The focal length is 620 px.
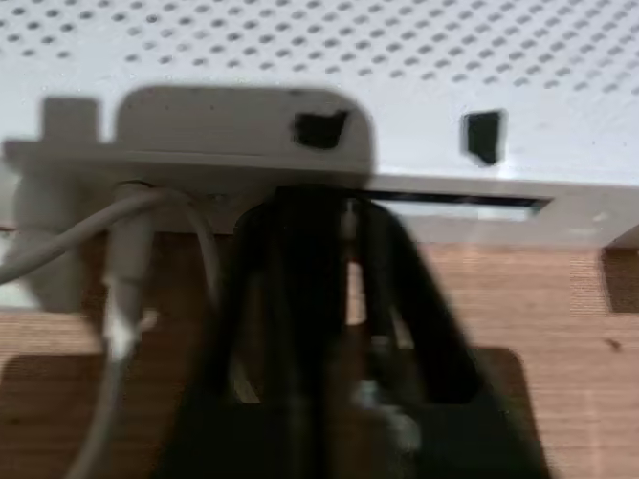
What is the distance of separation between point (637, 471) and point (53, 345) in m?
0.126

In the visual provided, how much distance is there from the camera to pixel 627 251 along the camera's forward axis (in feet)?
0.508

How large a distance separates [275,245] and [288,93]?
2.8 centimetres

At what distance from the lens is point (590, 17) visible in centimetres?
13.2

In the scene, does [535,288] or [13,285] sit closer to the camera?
[13,285]

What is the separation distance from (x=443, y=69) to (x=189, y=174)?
0.171ft

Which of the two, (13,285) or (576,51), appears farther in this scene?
(576,51)

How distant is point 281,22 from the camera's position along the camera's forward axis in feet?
0.386

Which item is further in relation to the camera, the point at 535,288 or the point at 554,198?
the point at 535,288

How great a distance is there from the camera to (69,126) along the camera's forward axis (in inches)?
4.14

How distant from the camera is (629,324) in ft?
0.485

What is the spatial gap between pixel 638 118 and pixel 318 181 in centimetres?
6.3

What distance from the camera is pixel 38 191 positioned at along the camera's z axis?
0.109 metres

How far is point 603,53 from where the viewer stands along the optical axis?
0.416 ft

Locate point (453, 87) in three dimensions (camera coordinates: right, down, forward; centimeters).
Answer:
(2.5, -2.9, 11.9)

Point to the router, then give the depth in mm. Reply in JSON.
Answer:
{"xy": [322, 13], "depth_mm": 120}

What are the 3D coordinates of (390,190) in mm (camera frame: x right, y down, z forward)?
(13, -10, 122)

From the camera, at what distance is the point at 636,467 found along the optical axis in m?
0.135
